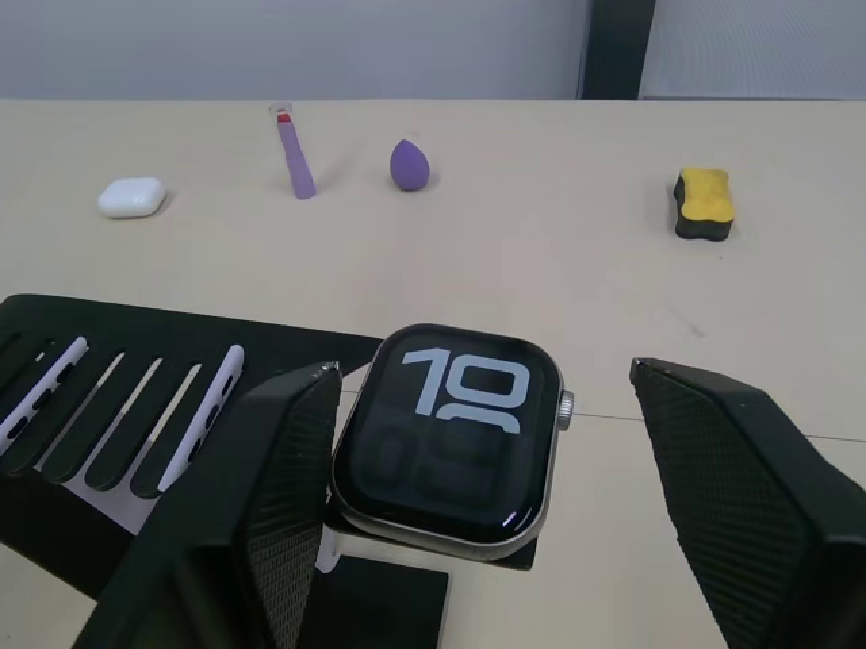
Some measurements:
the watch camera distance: 0.09 m
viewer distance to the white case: 0.48 m
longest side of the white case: 0.06 m
